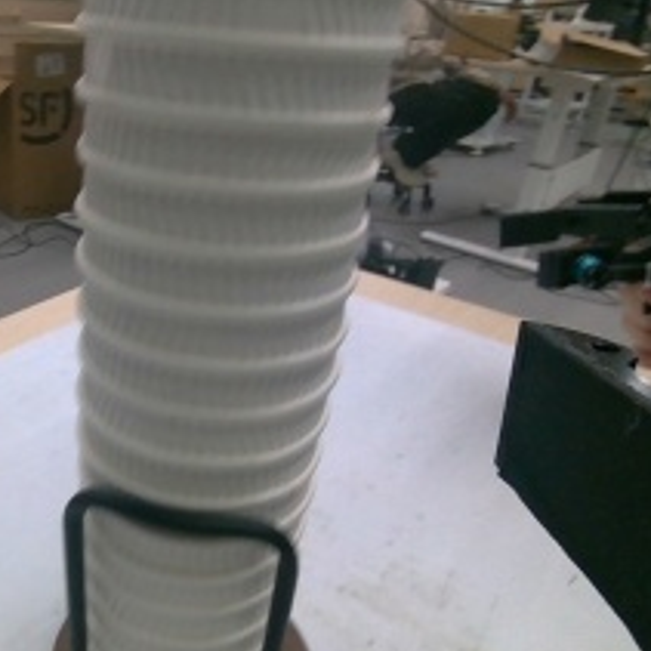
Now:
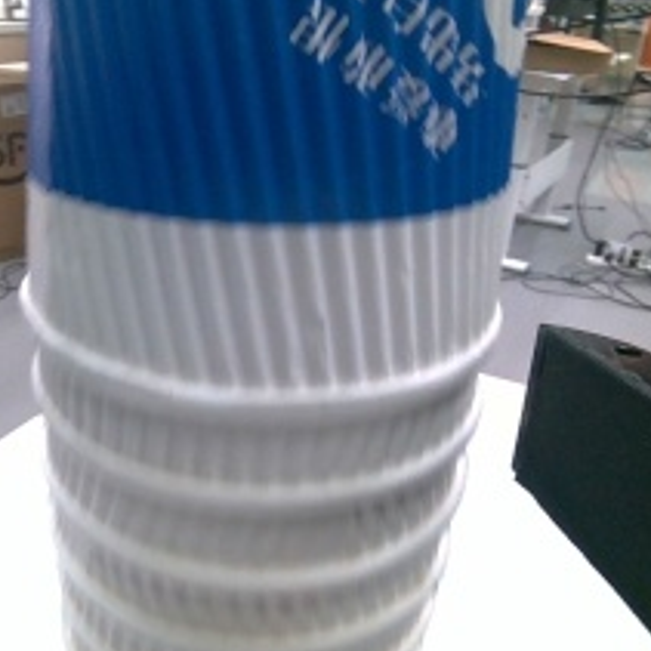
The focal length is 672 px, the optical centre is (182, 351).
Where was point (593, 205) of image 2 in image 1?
hidden
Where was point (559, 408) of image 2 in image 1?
on the gripper
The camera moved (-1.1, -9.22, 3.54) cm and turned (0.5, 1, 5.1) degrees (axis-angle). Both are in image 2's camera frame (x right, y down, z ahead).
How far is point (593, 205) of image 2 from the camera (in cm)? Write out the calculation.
Same point in image 1: hidden, so can't triangulate
Depth ≈ 329.9 cm
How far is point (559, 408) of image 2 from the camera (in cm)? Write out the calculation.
Same point in image 1: it moves with the camera, so can't triangulate
Depth ≈ 9.3 cm
